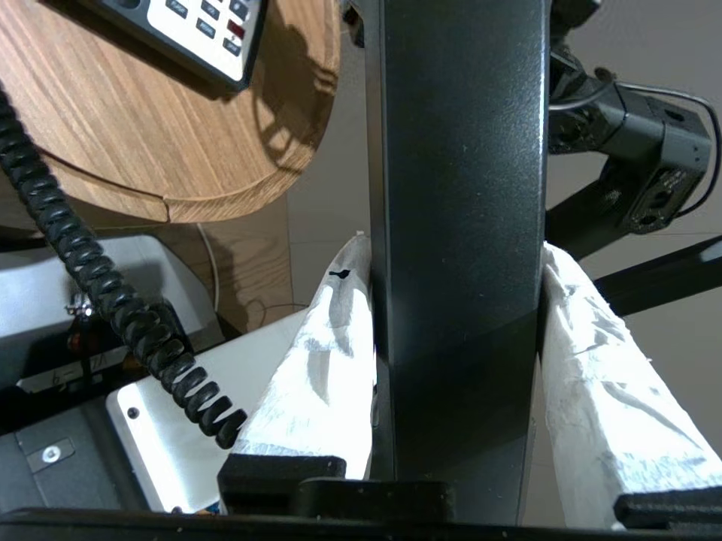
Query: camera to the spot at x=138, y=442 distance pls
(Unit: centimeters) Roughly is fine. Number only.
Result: 42
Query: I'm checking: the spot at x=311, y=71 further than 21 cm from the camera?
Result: yes
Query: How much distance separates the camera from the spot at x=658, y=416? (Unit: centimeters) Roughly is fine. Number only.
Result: 8
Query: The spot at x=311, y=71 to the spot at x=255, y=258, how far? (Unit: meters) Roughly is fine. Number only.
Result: 0.86
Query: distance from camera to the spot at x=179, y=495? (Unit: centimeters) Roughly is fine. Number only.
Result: 43
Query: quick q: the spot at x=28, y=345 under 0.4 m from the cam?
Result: no
